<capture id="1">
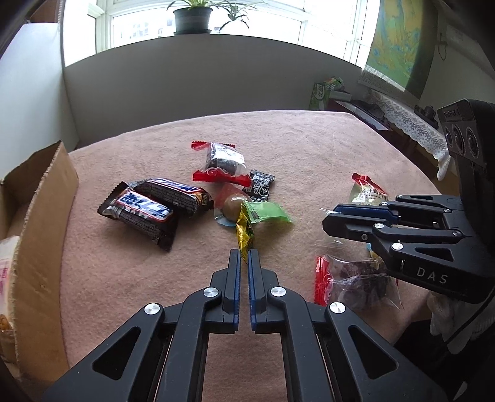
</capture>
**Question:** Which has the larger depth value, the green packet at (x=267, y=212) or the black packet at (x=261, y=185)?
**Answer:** the black packet

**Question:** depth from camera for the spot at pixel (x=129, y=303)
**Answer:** 0.105 m

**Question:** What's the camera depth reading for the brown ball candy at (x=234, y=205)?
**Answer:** 0.160 m

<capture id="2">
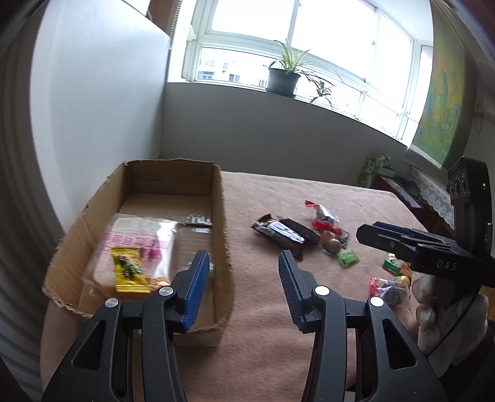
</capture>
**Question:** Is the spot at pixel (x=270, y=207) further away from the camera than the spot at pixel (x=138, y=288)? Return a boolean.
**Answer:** true

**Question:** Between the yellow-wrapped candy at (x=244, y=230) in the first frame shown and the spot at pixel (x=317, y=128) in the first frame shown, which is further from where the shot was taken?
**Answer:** the spot at pixel (x=317, y=128) in the first frame shown

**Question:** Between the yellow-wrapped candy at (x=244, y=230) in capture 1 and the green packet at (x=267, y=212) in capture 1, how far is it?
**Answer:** 0.029 m

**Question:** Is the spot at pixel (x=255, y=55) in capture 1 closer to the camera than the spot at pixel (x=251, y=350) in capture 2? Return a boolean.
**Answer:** false

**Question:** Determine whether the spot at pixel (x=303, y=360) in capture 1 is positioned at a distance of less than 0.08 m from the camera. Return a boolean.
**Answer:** true

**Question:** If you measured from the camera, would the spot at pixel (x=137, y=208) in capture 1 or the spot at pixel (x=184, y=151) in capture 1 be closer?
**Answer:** the spot at pixel (x=137, y=208) in capture 1

